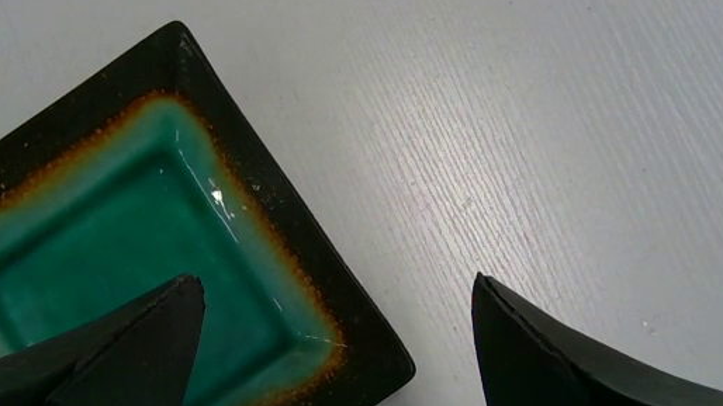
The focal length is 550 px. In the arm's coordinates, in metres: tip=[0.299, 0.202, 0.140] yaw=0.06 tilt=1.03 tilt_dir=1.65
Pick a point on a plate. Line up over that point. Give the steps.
Plate: pixel (141, 183)
Where the gripper would land: (353, 295)
Gap right in the picture ≈ -0.107 m
Gap up in the picture ≈ 0.056 m
Picture right, in the arm's axes = (cos(yaw), sin(yaw)) = (cos(0.06), sin(0.06)) = (0.998, 0.060)
Picture up, in the arm's axes = (-sin(yaw), cos(yaw)) = (-0.060, 0.998)
Move = gap right · picture right + gap up · picture up = -0.107 · (0.998, 0.060) + 0.056 · (-0.060, 0.998) = (-0.110, 0.049) m
New position = tip + move = (0.299, 0.202) + (-0.110, 0.049) = (0.189, 0.251) m
Length of the move = √((-0.110)² + 0.049²) = 0.120 m
Lined up already (within 0.02 m)? 0.120 ≥ 0.02, so no
